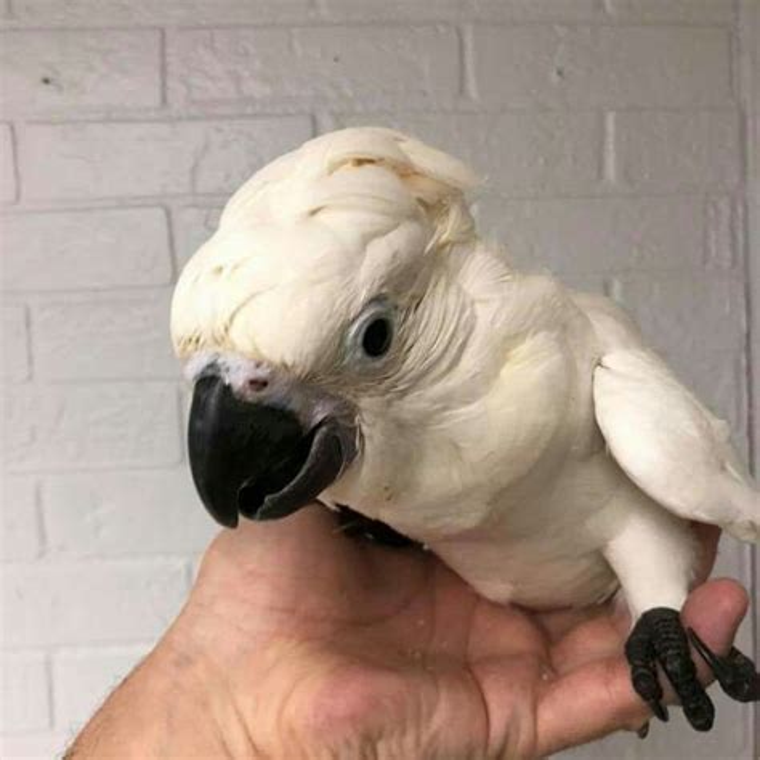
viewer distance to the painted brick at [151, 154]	40.1 inches
